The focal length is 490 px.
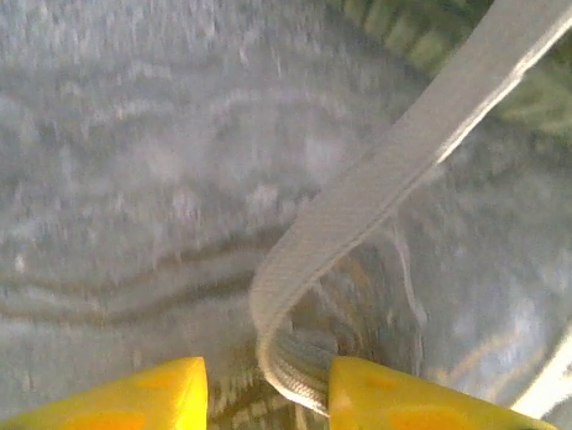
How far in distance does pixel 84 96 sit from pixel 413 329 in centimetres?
8.1

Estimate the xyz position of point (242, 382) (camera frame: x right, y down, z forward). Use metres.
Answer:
(-0.009, 0.033, 0.096)

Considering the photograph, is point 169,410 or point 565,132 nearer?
point 169,410

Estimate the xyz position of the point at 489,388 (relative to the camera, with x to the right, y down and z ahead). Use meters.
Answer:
(0.041, 0.035, 0.101)

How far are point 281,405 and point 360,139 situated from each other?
5.6 centimetres

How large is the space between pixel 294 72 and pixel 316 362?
5.8cm

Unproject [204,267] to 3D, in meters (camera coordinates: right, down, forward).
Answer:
(-0.016, 0.010, 0.096)

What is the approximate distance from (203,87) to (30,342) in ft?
0.199

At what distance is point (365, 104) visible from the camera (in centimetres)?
9.9

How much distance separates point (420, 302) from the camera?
0.100 m

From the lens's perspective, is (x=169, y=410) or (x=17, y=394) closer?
(x=169, y=410)

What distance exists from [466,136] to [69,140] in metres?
0.080

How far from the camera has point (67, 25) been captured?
9.3 cm

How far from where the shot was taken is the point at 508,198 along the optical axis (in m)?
0.102

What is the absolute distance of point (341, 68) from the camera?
99 millimetres

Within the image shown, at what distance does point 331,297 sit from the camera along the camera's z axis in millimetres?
98

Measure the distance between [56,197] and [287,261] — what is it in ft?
0.155

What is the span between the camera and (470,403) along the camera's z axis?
0.236 feet

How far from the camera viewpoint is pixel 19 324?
0.301 feet

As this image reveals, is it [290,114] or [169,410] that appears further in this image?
[290,114]

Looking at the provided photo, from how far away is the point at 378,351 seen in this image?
99mm
